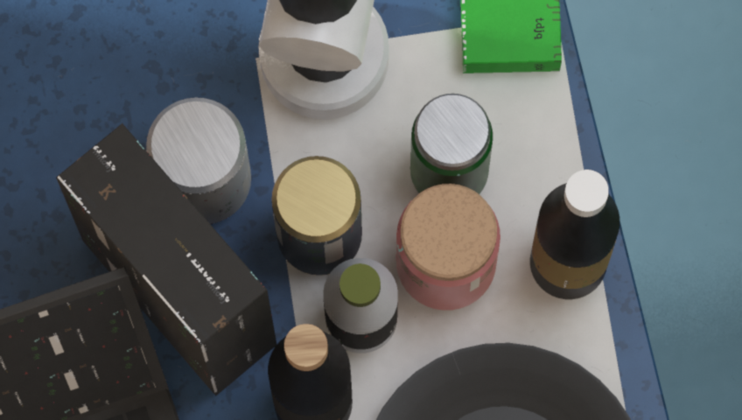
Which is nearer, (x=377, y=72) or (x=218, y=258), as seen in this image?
(x=218, y=258)

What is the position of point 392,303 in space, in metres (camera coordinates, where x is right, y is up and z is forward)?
(0.016, -0.069, 2.332)

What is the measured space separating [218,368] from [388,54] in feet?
0.986

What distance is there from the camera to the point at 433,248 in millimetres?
2321

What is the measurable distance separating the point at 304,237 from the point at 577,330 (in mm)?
245

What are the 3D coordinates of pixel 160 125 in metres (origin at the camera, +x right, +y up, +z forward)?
(-0.157, 0.063, 2.347)

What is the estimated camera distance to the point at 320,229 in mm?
2315

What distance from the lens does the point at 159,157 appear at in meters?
2.341

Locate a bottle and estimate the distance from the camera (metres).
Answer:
(310, 376), 2.218 metres

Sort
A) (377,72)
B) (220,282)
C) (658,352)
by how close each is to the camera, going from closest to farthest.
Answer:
(220,282)
(377,72)
(658,352)

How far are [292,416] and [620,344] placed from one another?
278mm

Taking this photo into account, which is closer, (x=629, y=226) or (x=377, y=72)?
(x=377, y=72)

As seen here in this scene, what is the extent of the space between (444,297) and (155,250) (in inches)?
10.07

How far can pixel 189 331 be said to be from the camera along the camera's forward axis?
2.213 meters

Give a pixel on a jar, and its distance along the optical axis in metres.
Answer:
(451,143), 2.324 metres

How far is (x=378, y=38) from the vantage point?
2439 millimetres

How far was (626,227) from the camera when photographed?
3.176 metres

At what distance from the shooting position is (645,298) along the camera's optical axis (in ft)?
10.362

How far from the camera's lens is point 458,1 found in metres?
2.483
